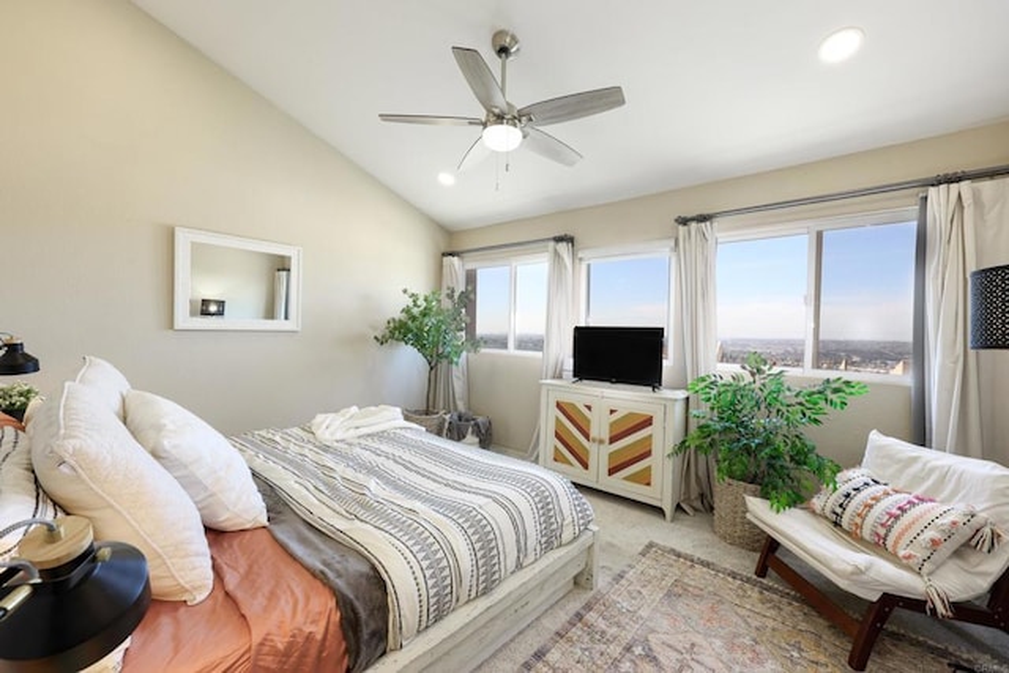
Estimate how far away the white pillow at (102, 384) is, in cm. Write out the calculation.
Edges: (76, 374), (123, 414)
Actual size ≈ 22.7 cm
Apparent size = √((123 - 76)² + (414 - 374)²) = 62 px
Focal length ≈ 420 px
Depth = focal length × actual size / apparent size = 420 × 22.7 / 62 = 153.8 cm
